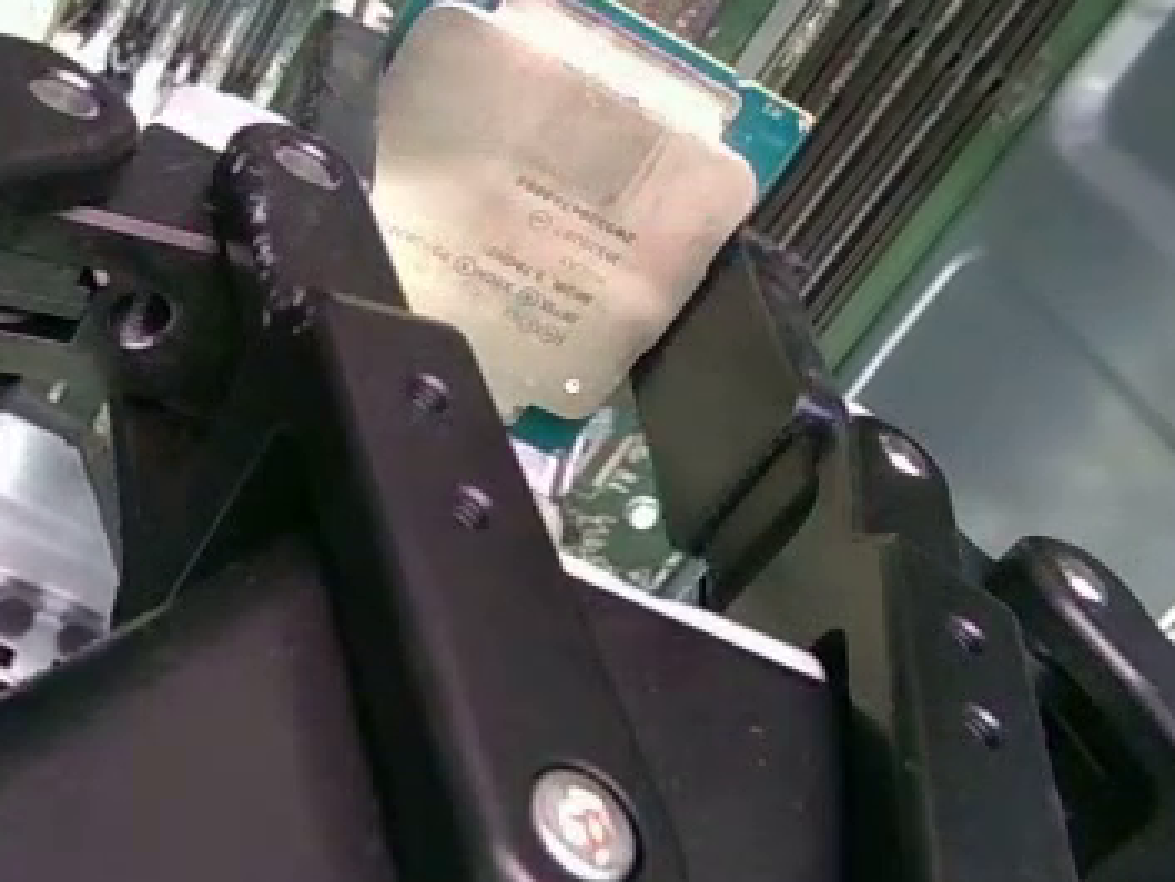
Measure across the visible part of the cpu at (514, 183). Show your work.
Physical size ≈ 4.0 cm
Edge pixels: (382, 102), (691, 292)
Size in the image = sqrt((691 - 382)^2 + (292 - 102)^2) = 363 px
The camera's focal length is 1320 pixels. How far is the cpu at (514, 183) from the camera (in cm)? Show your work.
Distance = focal length * physical size / size in the image = 1320 * 4.0 / 363 = 14.5 cm
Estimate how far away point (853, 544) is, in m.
0.104
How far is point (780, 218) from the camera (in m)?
0.265
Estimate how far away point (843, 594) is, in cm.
10.1
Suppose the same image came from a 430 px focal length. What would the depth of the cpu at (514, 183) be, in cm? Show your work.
Distance = focal length * physical size / size in the image = 430 * 4.0 / 363 = 4.7 cm
